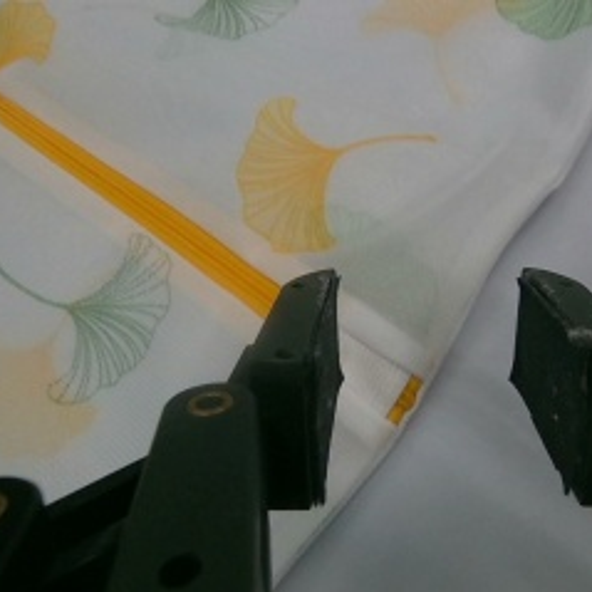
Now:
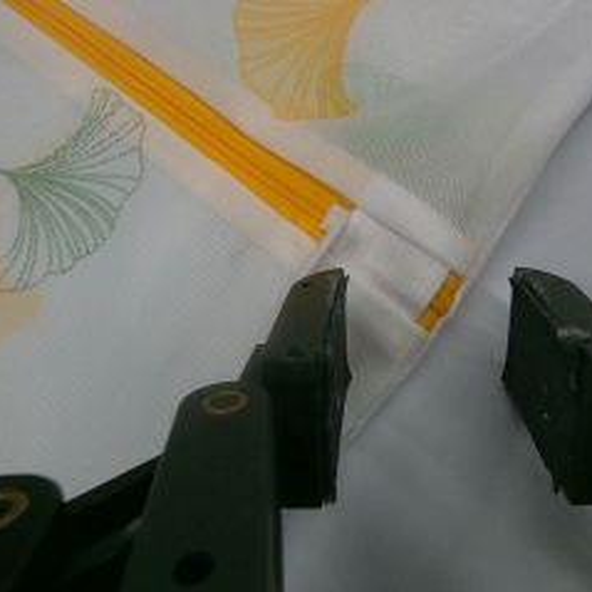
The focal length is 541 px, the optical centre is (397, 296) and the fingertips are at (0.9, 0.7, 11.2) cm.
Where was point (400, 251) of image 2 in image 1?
[370, 360]
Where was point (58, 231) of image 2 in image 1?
[106, 352]
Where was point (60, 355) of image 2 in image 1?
[111, 454]
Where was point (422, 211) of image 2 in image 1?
[387, 326]
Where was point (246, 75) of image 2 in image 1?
[248, 218]
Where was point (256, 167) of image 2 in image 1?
[258, 292]
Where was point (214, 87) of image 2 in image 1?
[224, 229]
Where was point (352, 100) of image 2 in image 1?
[332, 234]
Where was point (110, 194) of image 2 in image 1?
[145, 320]
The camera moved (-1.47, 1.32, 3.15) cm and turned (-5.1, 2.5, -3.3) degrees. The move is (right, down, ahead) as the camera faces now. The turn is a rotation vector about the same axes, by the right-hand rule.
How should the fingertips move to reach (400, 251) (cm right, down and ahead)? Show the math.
Same point in image 1: (370, 360)
Lens distortion: small
Corrected for the turn = (370, 360) rotated by (5.1, -2.5, 3.3) degrees = (344, 309)
Parallax in y = 309 − 251 = 58 px
Pixels from centre = 309 − 296 = 13 px
Depth = (focal length × move down − pixels from centre × move ahead) ÷ parallax = (541 × 1.32 − 13 × 3.15) ÷ 58 = (714.12 − 40.95) ÷ 58 = 673.17 ÷ 58 = 11.6 cm
Right of the camera = (x − centre x) × depth ÷ focal length = (400 − 397) × 11.6 ÷ 541 = 0.1 cm
Down from the camera = (y − centre y) × depth ÷ focal length = (251 − 296) × 11.6 ÷ 541 = -1.0 cm
Offset = (right, down, depth) − fingertips = (0.1, -1.0, 11.6) − (0.9, 0.7, 11.2) = (-0.8, -1.7, 0.4) cm
Between the fingers? maybe
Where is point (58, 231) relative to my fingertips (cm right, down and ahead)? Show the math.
Same point in image 1: (106, 352)
Lens distortion: small
Corrected for the turn = (106, 352) rotated by (5.1, -2.5, 3.3) degrees = (75, 287)
Parallax in y = 287 − 231 = 56 px
Pixels from centre = 287 − 296 = -9 px
Depth = (focal length × move down − pixels from centre × move ahead) ÷ parallax = (541 × 1.32 − (-9) × 3.15) ÷ 56 = (714.12 − (-28.35)) ÷ 56 = 742.47 ÷ 56 = 13.3 cm
Right of the camera = (x − centre x) × depth ÷ focal length = (58 − 397) × 13.3 ÷ 541 = -8.3 cm
Down from the camera = (y − centre y) × depth ÷ focal length = (231 − 296) × 13.3 ÷ 541 = -1.6 cm
Offset = (right, down, depth) − fingertips = (-8.3, -1.6, 13.3) − (0.9, 0.7, 11.2) = (-9.2, -2.3, 2.1) cm
Between the fingers? no
